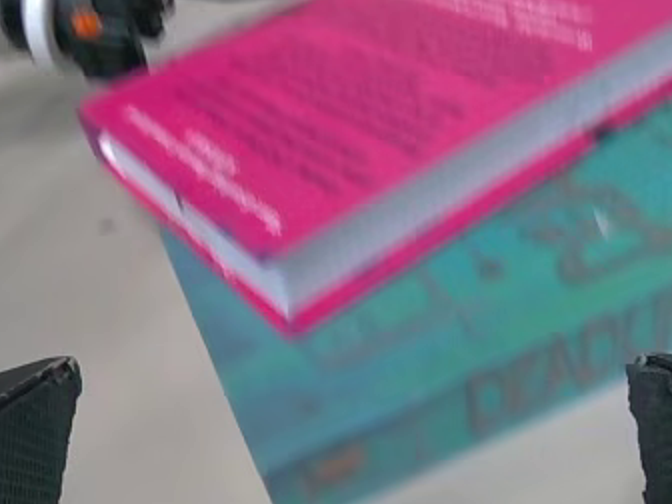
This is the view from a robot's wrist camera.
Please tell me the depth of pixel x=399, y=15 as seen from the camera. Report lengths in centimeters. That's 34.0 cm.
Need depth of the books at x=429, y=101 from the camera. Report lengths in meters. The depth is 0.278 m.
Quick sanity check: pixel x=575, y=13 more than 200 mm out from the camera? Yes.
